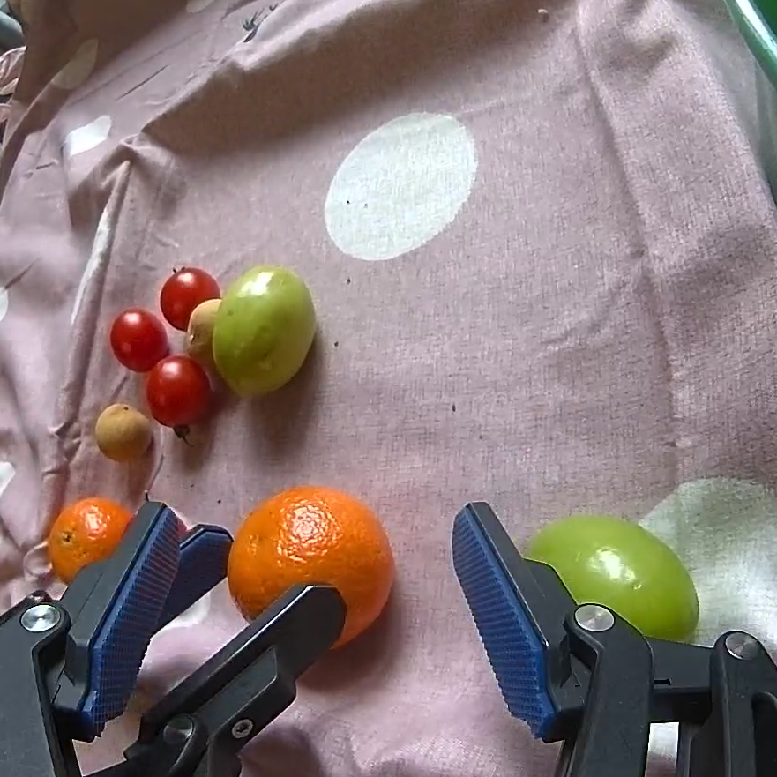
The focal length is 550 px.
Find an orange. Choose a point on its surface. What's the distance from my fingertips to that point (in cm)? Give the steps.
Where the fingertips would meet: pixel (322, 521), depth ~ 12.9 cm
Orange: pixel (310, 550), depth ~ 13.0 cm
Ahead = object depth - fingertip depth = 13.0 - 12.9 = 0.1 cm
Right of the fingertips ~ -0.3 cm
Down from the fingertips ~ 0.8 cm
Straight-line distance = sqrt(ahead**2 + right**2 + down**2) = sqrt(0.1**2 + (-0.3)**2 + 0.8**2) = 0.9 cm
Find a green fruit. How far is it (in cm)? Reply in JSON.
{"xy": [617, 583], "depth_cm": 9.0}
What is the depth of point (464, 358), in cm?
16.1
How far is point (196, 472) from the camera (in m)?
0.213
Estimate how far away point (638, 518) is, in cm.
11.1
